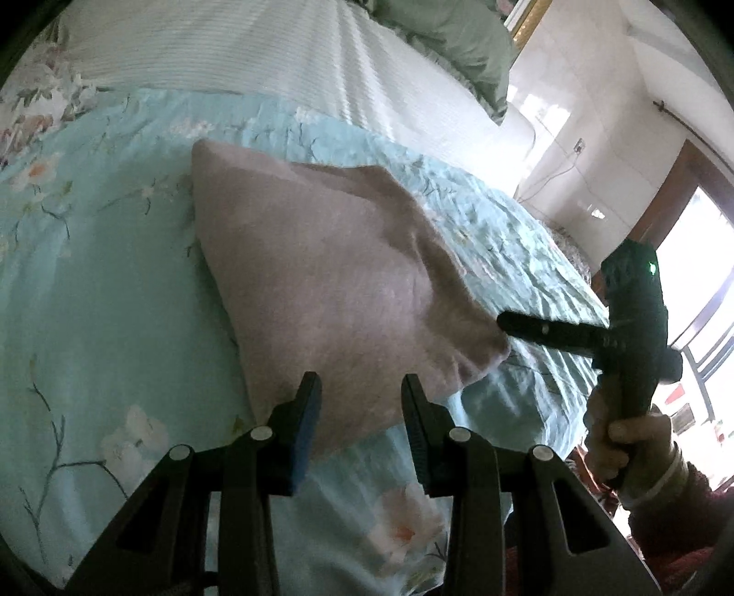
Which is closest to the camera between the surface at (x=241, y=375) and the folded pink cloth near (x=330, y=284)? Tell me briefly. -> Going with the surface at (x=241, y=375).
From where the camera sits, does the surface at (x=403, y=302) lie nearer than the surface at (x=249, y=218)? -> No.
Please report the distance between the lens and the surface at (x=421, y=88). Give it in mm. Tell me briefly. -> 514 mm from the camera.
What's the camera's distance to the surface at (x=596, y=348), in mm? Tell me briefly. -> It's roughly 140 mm from the lens.
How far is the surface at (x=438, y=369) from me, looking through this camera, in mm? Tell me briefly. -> Looks like 188 mm.
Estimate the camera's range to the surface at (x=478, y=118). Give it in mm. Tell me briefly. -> About 636 mm from the camera.
